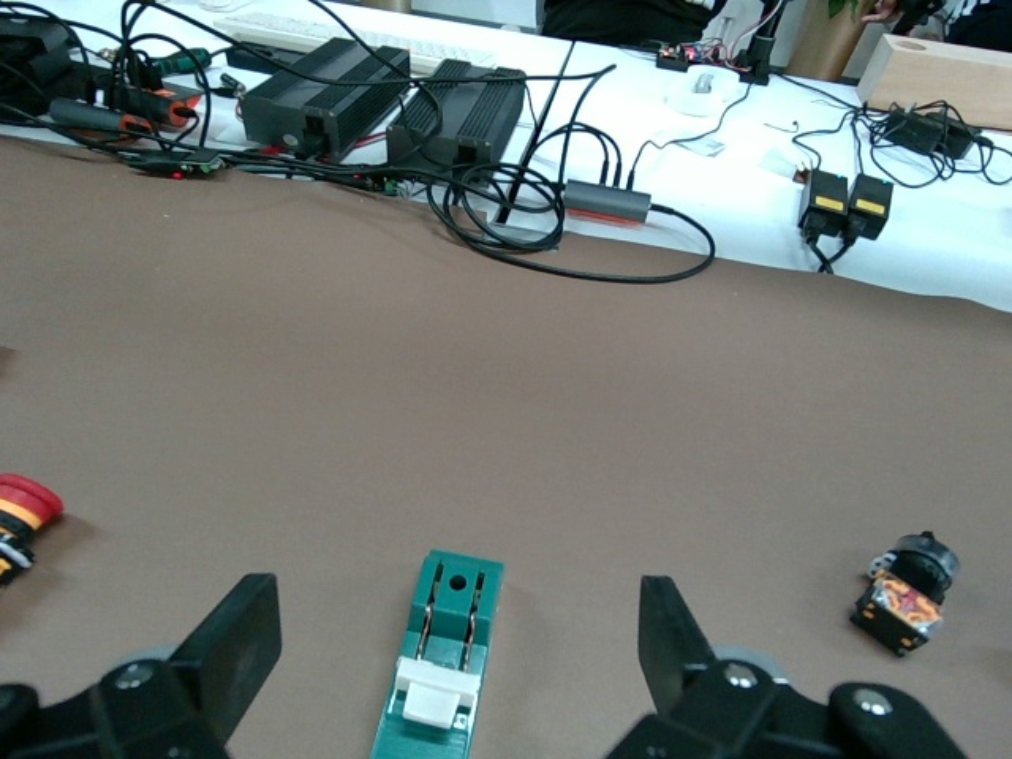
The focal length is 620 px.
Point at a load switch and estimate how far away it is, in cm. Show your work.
Position in the image: (441, 664)
Edge pixels: (399, 652), (485, 669)
Span in the image = √((485 − 399)² + (669 − 652)²) = 88 px
True span ≈ 4.2 cm
Depth = focal length × true span / span in the image = 620 × 4.2 / 88 = 29.6 cm
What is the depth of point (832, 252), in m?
0.68
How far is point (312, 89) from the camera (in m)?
0.72
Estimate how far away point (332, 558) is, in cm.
36.4
